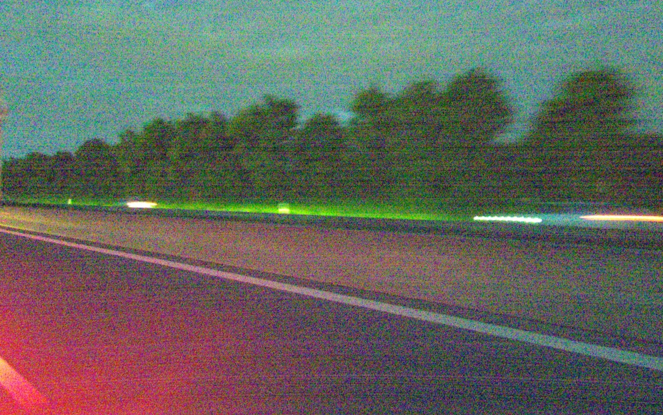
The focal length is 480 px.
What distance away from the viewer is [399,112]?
114ft

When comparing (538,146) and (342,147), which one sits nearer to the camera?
(538,146)

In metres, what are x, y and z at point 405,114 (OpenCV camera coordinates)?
(5.20, -6.31, 32.99)

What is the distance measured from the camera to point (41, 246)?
1301 cm

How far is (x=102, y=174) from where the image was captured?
244ft

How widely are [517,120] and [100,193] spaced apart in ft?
214

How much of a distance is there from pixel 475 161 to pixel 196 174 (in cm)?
3526

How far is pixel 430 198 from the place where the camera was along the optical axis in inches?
1337

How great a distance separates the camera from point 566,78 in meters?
26.4

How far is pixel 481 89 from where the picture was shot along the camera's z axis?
99.6ft

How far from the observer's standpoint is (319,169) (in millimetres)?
41562

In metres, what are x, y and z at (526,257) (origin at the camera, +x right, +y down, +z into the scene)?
(2.14, 0.53, 5.21)

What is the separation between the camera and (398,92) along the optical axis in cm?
3759

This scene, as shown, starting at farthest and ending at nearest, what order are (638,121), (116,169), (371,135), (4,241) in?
(116,169)
(371,135)
(638,121)
(4,241)

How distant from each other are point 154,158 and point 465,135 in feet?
144

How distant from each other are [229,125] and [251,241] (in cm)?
4062

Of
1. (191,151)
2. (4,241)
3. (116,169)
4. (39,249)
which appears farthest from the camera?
(116,169)

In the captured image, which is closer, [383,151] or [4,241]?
[4,241]

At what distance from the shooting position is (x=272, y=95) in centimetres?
4785

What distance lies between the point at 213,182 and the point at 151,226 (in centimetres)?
4236

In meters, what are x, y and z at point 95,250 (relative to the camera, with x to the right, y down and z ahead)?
(-5.67, 0.99, 11.77)

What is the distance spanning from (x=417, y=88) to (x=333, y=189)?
10.9 m

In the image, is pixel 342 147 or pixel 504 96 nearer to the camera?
pixel 504 96
